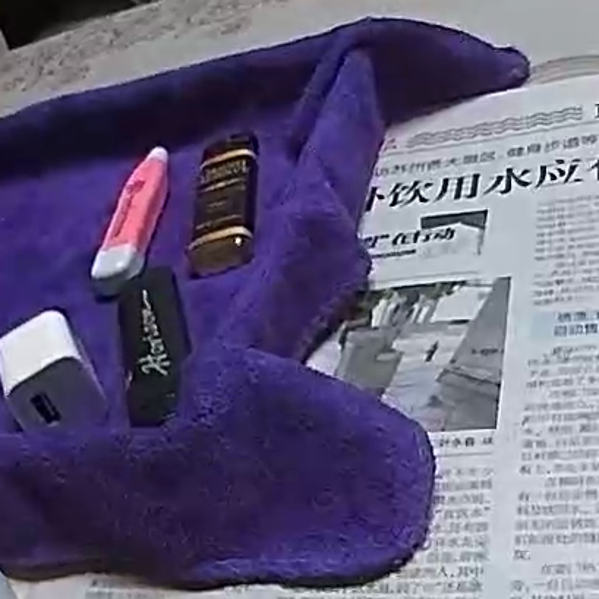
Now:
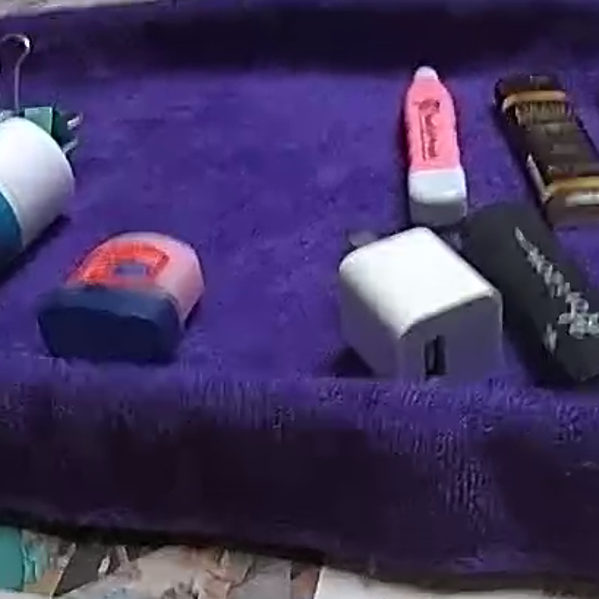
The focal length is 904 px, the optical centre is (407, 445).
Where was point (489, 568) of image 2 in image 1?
[50, 557]
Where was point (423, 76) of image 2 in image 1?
[151, 157]
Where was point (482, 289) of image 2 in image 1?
[68, 351]
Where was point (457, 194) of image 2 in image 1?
[126, 264]
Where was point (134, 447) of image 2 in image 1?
out of view
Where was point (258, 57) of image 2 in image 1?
[52, 161]
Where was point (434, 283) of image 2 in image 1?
[34, 356]
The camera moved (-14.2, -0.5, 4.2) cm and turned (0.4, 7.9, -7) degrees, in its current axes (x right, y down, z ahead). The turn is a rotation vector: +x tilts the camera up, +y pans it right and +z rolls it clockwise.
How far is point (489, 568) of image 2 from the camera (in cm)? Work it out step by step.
In image 1: (50, 557)
Lens distortion: too large to triangulate
Depth: about 16.5 cm
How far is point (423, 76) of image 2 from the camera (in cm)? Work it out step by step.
In image 1: (151, 157)
Lens distortion: too large to triangulate
Depth: about 28.3 cm
